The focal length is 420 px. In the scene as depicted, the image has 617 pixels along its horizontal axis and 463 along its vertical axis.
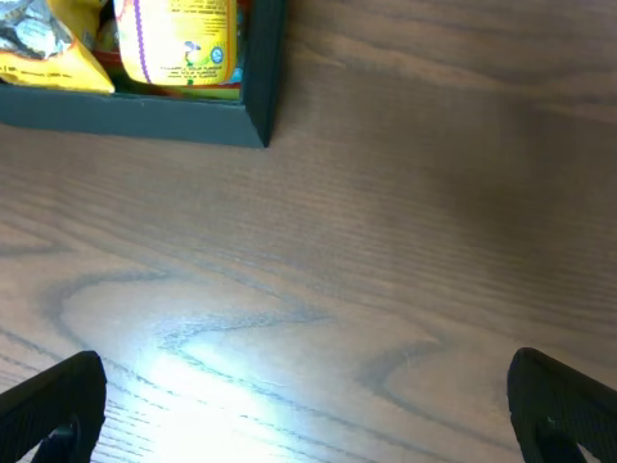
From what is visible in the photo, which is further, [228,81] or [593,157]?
[593,157]

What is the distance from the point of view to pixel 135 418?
28.5 centimetres

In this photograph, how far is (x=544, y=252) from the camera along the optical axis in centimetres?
28.5

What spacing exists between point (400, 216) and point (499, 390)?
5.18 inches

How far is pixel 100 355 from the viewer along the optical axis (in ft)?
0.95

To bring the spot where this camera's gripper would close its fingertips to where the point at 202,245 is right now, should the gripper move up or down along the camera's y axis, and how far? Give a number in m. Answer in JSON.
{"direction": "up", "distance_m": 0.025}

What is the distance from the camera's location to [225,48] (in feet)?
0.71

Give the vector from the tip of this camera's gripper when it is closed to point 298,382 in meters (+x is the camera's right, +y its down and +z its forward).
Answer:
(-0.005, 0.068, 0.188)

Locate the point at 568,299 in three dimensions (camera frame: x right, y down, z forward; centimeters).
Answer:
(17.4, 4.5, 28.1)

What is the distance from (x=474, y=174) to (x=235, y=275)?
0.18 metres

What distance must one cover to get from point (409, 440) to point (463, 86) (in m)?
0.25

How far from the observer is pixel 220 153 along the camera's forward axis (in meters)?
0.30

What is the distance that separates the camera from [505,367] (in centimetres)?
27.8

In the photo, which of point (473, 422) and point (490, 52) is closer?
point (473, 422)

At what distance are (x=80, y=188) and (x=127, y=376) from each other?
141 millimetres

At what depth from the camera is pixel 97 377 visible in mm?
93

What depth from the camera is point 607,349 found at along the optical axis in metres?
0.28

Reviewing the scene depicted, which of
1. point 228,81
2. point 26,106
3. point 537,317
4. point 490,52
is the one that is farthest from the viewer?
point 490,52

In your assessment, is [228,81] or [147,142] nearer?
[228,81]

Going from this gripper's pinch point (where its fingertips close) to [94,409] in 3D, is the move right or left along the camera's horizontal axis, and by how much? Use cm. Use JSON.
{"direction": "left", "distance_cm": 4.6}

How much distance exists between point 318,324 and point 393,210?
0.10 m

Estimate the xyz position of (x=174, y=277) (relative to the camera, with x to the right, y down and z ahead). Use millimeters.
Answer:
(-96, 32, 295)

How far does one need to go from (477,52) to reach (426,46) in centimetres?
3.7

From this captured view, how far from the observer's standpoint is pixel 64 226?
30.3 cm

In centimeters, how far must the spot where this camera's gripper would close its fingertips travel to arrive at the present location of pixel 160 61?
18.2

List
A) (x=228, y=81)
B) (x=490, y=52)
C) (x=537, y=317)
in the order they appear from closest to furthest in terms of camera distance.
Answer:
(x=228, y=81), (x=537, y=317), (x=490, y=52)

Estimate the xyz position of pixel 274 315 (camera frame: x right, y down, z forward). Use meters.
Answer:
(-0.024, 0.058, 0.289)
